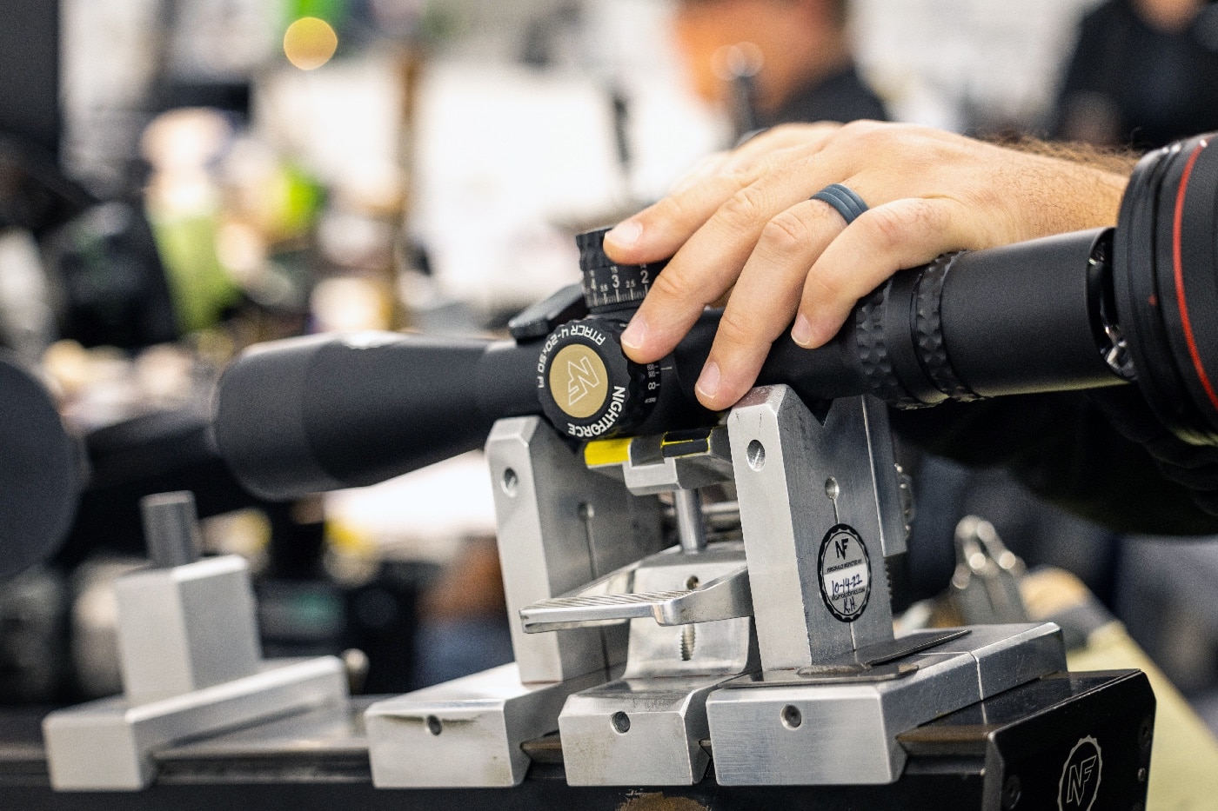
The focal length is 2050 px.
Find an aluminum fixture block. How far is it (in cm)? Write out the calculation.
Position in the image: (867, 710)
Edges: (716, 759), (1062, 647)
Size in pixels = √((1062 - 716)² + (759 - 647)²) = 364 px
Physical size ≈ 11.2 cm
Distance = focal length · physical size / size in pixels = 2050 · 11.2 / 364 = 63.1 cm
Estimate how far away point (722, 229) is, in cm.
71.2
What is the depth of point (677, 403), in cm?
71.1
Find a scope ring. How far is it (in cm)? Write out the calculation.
Position in the image: (934, 330)
Edges: (927, 264), (947, 395)
Size in pixels = √((947 - 927)² + (395 - 264)²) = 133 px
Physical size ≈ 4.2 cm
Distance = focal length · physical size / size in pixels = 2050 · 4.2 / 133 = 64.7 cm
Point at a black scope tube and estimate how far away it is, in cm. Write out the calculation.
Position in the image: (483, 383)
Edges: (215, 427), (1092, 310)
Size in pixels = √((1092 - 215)² + (427 - 310)²) = 885 px
Physical size ≈ 32.1 cm
Distance = focal length · physical size / size in pixels = 2050 · 32.1 / 885 = 74.4 cm
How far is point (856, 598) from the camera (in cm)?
68.5
